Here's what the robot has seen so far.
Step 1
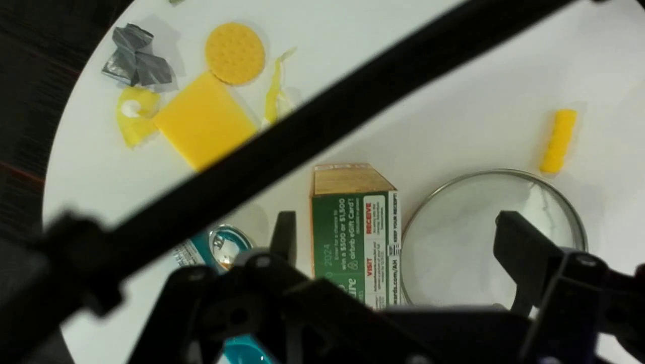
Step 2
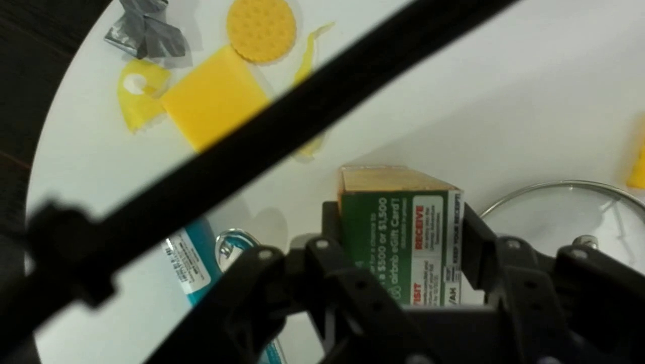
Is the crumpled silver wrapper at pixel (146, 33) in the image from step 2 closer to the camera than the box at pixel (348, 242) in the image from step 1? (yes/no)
No.
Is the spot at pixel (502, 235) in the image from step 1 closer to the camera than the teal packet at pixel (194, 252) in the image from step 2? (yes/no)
Yes.
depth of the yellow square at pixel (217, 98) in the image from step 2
0.261 m.
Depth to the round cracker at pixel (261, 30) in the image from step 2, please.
0.255 m.
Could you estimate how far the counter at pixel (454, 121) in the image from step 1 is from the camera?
0.317 m.
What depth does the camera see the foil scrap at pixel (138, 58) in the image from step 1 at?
0.289 m.
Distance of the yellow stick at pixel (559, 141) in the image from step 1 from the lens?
0.312 m.
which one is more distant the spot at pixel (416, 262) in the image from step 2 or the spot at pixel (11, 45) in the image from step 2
The spot at pixel (11, 45) in the image from step 2.
